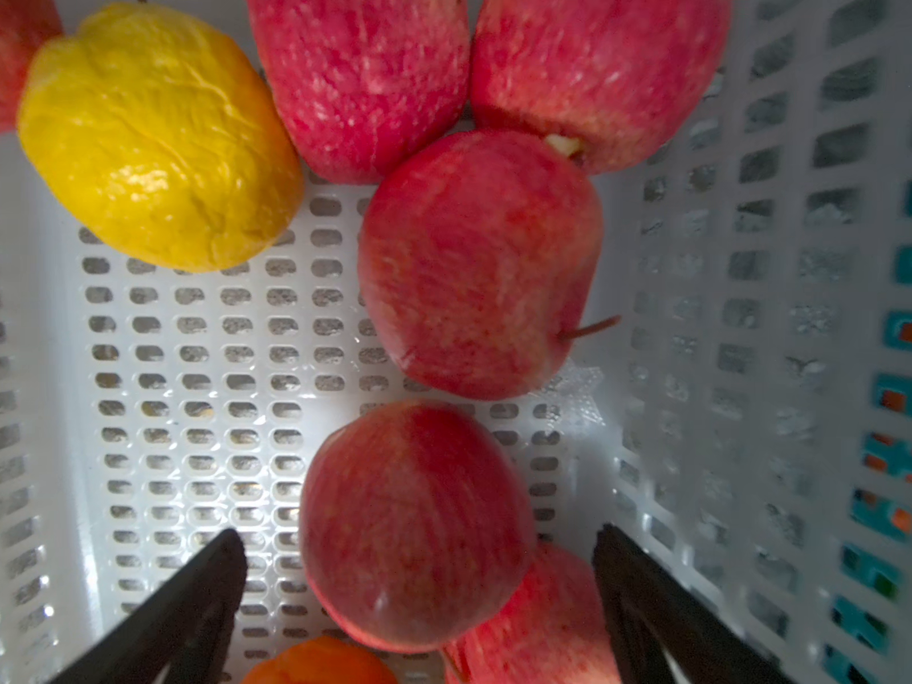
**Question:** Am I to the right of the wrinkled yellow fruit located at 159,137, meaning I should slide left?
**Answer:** Yes.

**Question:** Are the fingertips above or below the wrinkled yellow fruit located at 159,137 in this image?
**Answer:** Below.

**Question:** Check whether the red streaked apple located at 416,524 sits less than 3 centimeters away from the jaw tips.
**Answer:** Yes.

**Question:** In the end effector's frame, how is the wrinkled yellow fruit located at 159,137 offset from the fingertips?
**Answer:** Left 5.1 centimeters; up 8.6 centimeters; forward 2.3 centimeters.

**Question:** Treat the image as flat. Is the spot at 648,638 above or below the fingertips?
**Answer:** Below.

